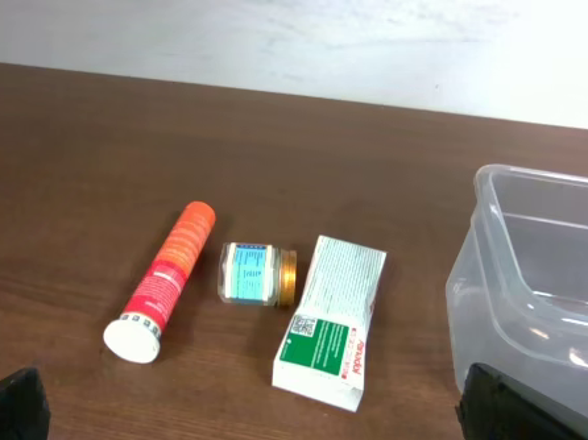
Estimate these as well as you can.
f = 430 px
- Estimate the camera's range to the small jar located at [255, 264]. Use a full sentence.
- The small jar located at [255, 264] has a depth from the camera of 284 millimetres.
- I need the distance between the fingertips and the green-and-white box located at [319, 360]. Use a full sentence.
- The green-and-white box located at [319, 360] lies roughly 155 millimetres from the fingertips.
